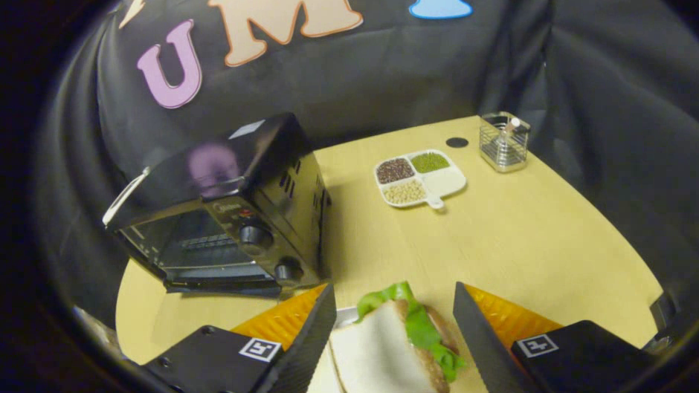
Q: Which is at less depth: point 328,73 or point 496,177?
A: point 496,177
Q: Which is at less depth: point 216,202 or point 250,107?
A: point 216,202
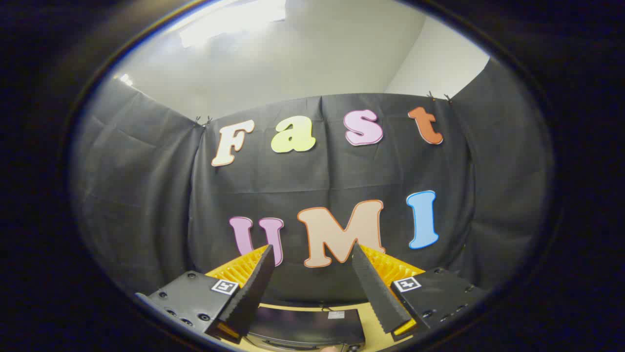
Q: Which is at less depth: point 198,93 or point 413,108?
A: point 413,108
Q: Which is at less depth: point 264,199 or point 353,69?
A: point 264,199
